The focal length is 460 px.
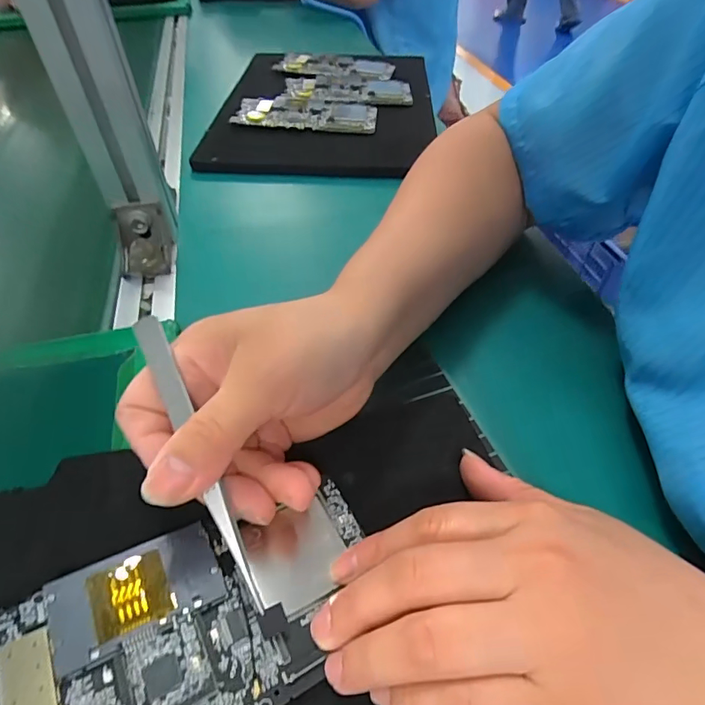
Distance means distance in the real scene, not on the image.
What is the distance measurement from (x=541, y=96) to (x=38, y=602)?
35.5 centimetres

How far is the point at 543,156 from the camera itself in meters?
0.29

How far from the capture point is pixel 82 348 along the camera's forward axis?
0.28 metres

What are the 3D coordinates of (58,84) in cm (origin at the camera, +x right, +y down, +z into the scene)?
(-18.5, -16.9, 28.9)

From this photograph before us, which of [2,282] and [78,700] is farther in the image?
[2,282]

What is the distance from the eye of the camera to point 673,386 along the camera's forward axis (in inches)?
8.92

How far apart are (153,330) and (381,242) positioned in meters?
0.13

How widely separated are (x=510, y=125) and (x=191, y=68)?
0.70m

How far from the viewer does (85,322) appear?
215.3cm

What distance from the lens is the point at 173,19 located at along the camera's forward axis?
79.4 centimetres

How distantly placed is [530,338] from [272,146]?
1.077 feet

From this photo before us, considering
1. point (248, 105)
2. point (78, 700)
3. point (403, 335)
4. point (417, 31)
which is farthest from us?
point (417, 31)

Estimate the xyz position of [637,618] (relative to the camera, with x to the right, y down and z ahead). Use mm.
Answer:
(84, 78, 135)

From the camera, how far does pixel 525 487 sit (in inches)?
8.11

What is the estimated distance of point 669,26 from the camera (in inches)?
8.38

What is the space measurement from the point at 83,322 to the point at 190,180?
201.1cm

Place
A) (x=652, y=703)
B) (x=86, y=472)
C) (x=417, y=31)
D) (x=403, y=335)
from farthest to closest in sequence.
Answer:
(x=417, y=31), (x=403, y=335), (x=86, y=472), (x=652, y=703)

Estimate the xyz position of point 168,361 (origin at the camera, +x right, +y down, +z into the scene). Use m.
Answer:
(-0.076, 0.004, 0.191)

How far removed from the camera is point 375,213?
1.424ft

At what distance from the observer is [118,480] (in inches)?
8.15

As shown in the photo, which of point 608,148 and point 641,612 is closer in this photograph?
point 641,612

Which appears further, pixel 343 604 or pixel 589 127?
pixel 589 127
